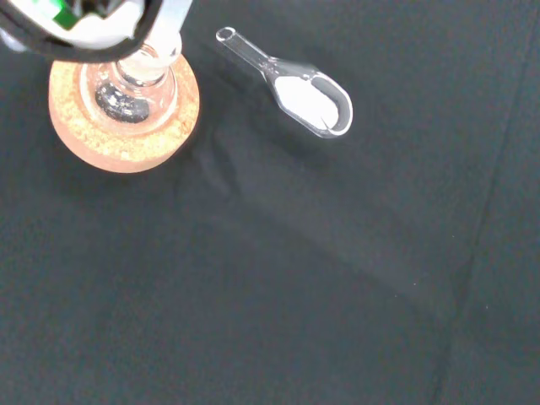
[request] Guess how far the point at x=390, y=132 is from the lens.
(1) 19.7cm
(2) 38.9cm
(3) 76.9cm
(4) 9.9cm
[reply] (2)
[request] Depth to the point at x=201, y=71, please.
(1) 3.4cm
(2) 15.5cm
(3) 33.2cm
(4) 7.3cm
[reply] (3)
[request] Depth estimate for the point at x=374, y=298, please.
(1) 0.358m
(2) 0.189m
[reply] (1)
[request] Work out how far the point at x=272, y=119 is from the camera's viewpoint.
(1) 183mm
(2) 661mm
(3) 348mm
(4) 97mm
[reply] (3)
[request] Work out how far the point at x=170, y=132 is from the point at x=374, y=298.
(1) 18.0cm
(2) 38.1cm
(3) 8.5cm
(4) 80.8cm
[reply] (1)
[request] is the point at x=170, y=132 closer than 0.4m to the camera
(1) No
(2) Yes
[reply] (2)
